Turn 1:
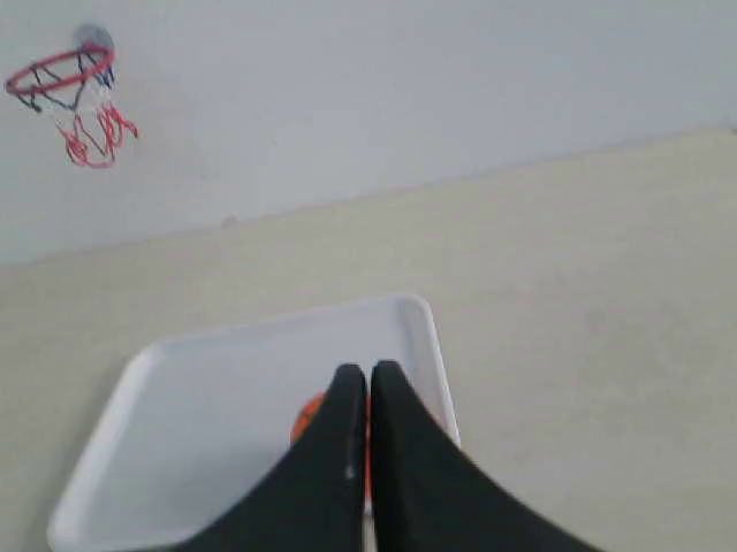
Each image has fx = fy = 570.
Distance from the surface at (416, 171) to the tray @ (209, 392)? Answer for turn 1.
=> about 35.3 centimeters
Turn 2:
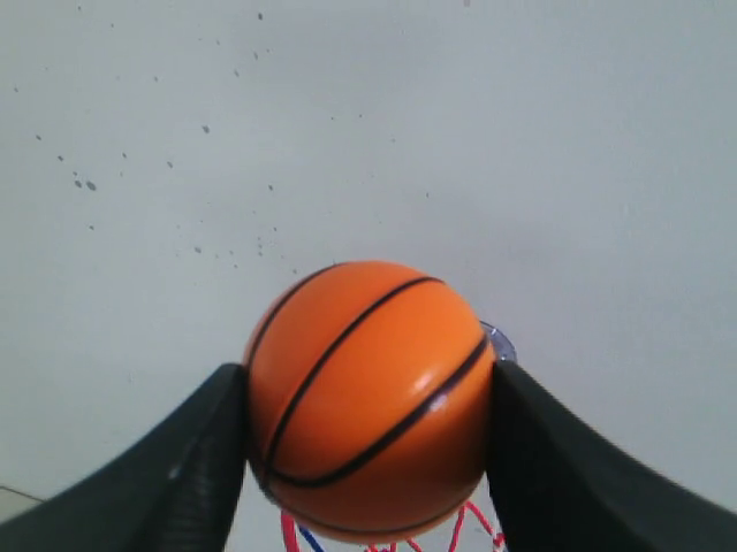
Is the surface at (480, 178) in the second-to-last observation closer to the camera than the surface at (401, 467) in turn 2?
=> nope
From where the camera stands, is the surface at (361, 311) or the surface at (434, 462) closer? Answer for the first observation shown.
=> the surface at (434, 462)
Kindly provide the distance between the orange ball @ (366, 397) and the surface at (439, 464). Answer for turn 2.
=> about 1.8 centimeters
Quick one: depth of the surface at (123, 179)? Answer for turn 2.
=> about 31.1 centimeters
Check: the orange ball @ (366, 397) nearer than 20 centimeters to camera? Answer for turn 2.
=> yep
